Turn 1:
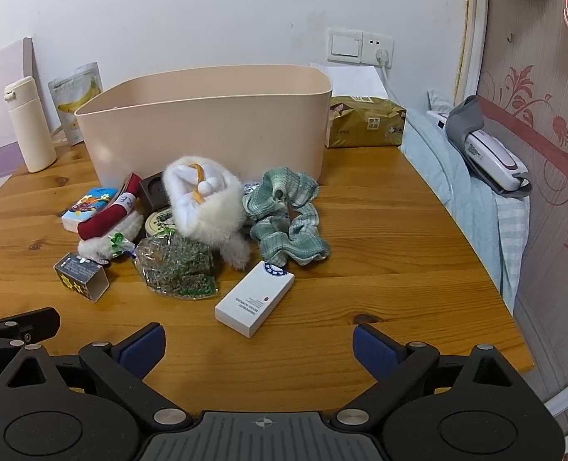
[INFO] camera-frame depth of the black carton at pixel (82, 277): 21.5 centimetres.
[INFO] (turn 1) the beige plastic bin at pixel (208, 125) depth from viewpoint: 28.1 centimetres.
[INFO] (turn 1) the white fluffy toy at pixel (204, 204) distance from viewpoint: 23.5 centimetres.
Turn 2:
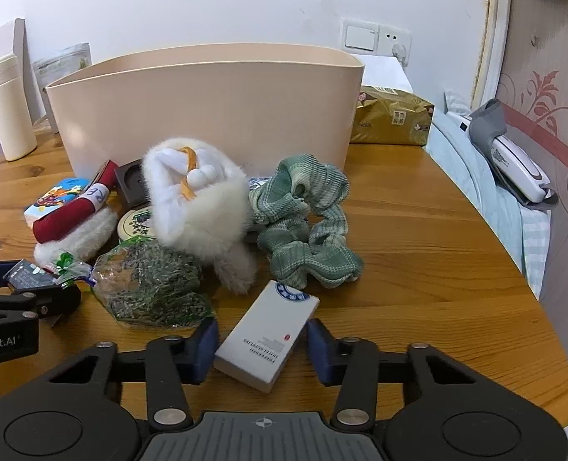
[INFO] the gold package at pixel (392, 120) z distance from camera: 37.2 centimetres.
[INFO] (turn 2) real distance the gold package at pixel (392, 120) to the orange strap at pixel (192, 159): 28.9 centimetres.
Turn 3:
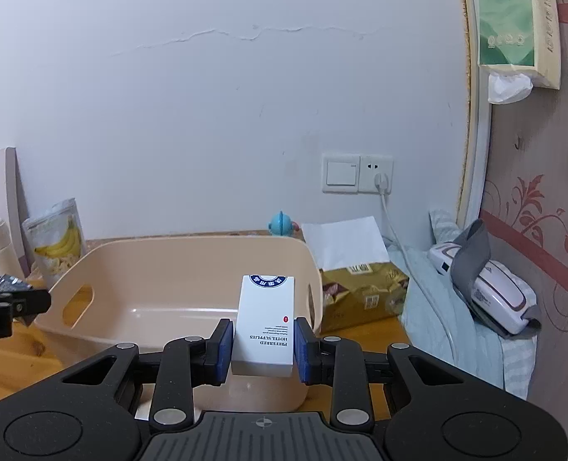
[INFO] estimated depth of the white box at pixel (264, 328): 13.3 centimetres.
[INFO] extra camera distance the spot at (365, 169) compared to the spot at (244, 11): 15.9 centimetres.
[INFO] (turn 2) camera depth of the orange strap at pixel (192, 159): 18.9 centimetres.
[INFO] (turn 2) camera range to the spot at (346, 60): 30.2 centimetres.
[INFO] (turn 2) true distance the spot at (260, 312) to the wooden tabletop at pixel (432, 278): 13.1 centimetres.
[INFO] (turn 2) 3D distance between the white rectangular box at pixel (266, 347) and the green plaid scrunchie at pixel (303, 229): 8.0 centimetres.
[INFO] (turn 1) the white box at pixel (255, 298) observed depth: 21.8 centimetres.
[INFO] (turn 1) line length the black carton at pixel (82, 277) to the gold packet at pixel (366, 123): 41.5 centimetres.
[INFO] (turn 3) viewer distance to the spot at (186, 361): 7.8 centimetres.
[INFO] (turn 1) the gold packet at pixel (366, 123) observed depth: 43.5 centimetres.
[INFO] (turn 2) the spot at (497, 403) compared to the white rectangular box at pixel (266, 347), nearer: The spot at (497, 403).
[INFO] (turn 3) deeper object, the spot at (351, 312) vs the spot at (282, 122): The spot at (282, 122).
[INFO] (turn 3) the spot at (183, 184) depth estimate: 67.2 centimetres.
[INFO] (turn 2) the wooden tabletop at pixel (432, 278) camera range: 20.8 centimetres.
